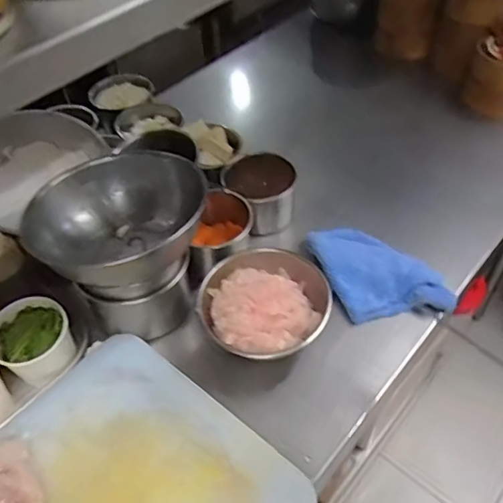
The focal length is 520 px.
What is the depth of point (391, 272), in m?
0.747
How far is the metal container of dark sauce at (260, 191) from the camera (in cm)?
84.1
